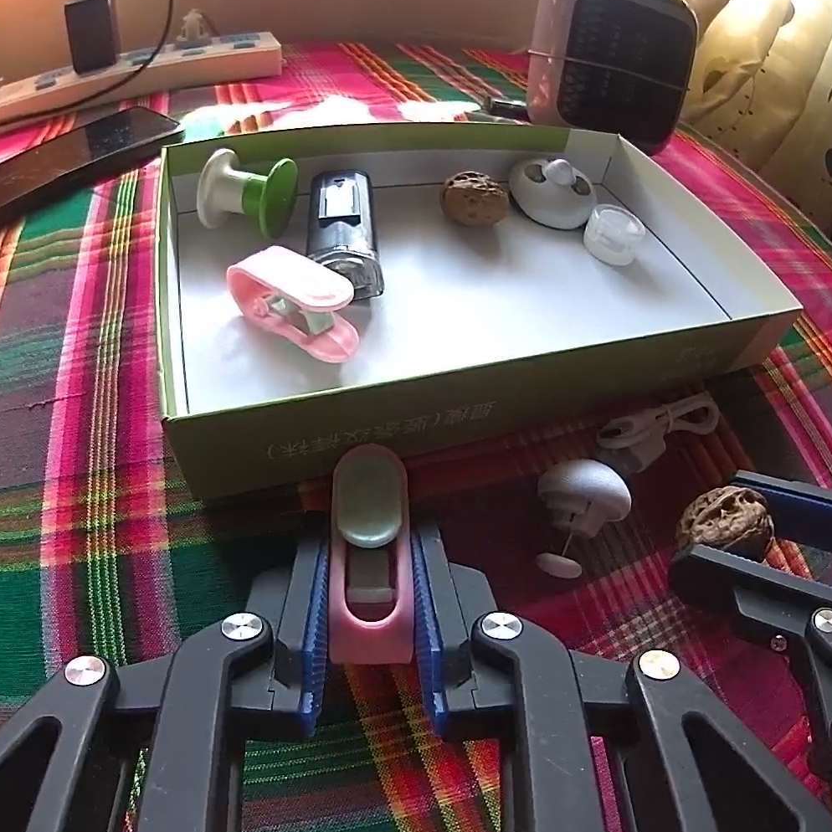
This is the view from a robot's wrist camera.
Is the white power strip closer to the image's left edge than to its right edge?
Options: no | yes
Answer:
yes
If columns are counted from the image's right edge, is the black phone's column number minus the pink clip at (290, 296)'s negative or positive?
Options: positive | negative
Answer:
positive
Using only one horizontal arrow key, which one, left or right, walks a crosshair from the pink clip onto the black phone?
Options: right | left
Answer:
left
